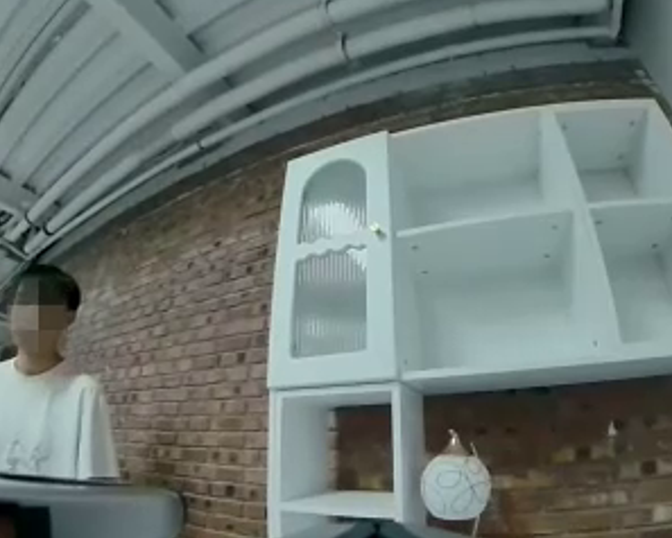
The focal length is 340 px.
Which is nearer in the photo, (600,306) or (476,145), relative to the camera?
(600,306)

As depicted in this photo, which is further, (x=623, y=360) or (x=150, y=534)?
(x=623, y=360)

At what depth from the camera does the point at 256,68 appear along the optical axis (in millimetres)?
1507

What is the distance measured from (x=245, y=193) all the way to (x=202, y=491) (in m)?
1.26

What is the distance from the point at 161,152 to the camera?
5.768 feet

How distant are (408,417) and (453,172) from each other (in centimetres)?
69.4

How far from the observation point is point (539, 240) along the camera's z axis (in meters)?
0.71

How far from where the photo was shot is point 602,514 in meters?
0.51

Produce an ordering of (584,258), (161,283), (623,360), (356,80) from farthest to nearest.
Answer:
(161,283) → (356,80) → (584,258) → (623,360)

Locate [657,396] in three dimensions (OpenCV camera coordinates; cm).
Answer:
(79.2, 27.2, 58.0)

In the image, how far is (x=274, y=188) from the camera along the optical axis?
60.02 inches

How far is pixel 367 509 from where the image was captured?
520 millimetres

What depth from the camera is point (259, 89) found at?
144.4cm

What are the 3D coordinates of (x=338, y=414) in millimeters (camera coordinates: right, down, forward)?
(-1, 424, 938)

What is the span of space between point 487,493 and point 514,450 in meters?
0.28

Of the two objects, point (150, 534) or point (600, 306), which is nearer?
point (150, 534)

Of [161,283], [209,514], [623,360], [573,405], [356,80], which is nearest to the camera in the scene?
[623,360]

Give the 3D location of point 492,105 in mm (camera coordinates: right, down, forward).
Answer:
(570, -656, 1225)

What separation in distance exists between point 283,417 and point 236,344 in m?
0.60

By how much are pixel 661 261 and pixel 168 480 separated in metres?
1.79

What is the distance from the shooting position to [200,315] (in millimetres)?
1394

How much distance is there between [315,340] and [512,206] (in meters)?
0.67

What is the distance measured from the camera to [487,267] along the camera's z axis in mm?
838
